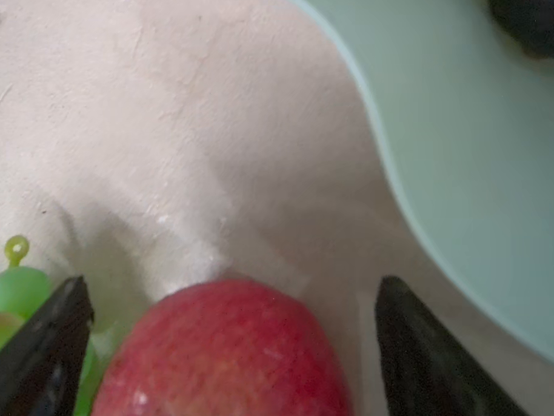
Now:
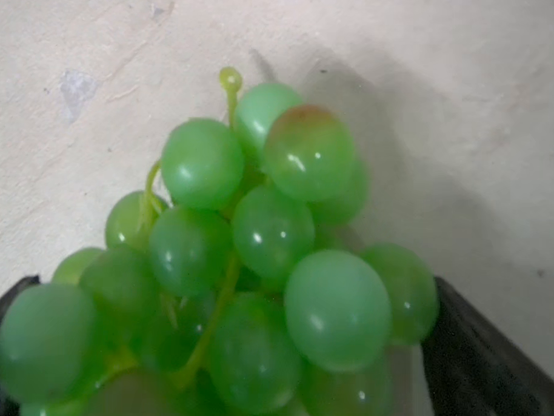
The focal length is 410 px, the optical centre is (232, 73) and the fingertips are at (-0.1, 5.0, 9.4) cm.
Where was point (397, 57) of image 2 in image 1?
[87, 191]
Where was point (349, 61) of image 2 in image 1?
[59, 200]
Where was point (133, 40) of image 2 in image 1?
out of view
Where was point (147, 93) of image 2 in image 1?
out of view
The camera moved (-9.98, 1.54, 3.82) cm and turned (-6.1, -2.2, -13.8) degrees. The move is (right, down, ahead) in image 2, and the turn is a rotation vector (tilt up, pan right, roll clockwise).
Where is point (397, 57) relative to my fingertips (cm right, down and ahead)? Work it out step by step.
In image 1: (87, 191)
Lens distortion: small
Without the rotation = (87, 191) rotated by (6.1, 2.2, 13.8) degrees = (89, 110)
Disparity in x = 89 - 397 = -308 px
Pixels from centre = 89 - 232 = -143 px
Depth = (focal length · move right - pixels from centre · move ahead) / disparity = (410 · (-9.98) - (-143) · 3.82) / (-308) = (-4091.8 - (-546.26)) / (-308) = -3545.54 / (-308) = 11.5 cm
Right of the camera = (x - centre x) · depth / focal length = (397 - 232) · 11.5 / 410 = 4.6 cm
Down from the camera = (y - centre y) · depth / focal length = (57 - 73) · 11.5 / 410 = -0.4 cm
From the fingertips = (right, down, depth) - fingertips = (4.6, -0.4, 11.5) - (-0.1, 5.0, 9.4) = (4.7, -5.4, 2.1) cm
If I closed now, would that point be between the fingertips? no
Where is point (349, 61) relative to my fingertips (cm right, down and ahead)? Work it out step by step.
In image 1: (59, 200)
Lens distortion: small
Without the rotation = (59, 200) rotated by (6.1, 2.2, 13.8) degrees = (61, 111)
Disparity in x = 61 - 349 = -288 px
Pixels from centre = 61 - 232 = -171 px
Depth = (focal length · move right - pixels from centre · move ahead) / disparity = (410 · (-9.98) - (-171) · 3.82) / (-288) = (-4091.8 - (-653.22)) / (-288) = -3438.58 / (-288) = 11.9 cm
Right of the camera = (x - centre x) · depth / focal length = (349 - 232) · 11.9 / 410 = 3.4 cm
Down from the camera = (y - centre y) · depth / focal length = (61 - 73) · 11.9 / 410 = -0.3 cm
From the fingertips = (right, down, depth) - fingertips = (3.4, -0.3, 11.9) - (-0.1, 5.0, 9.4) = (3.5, -5.3, 2.5) cm
If I closed now, would that point be between the fingertips? no
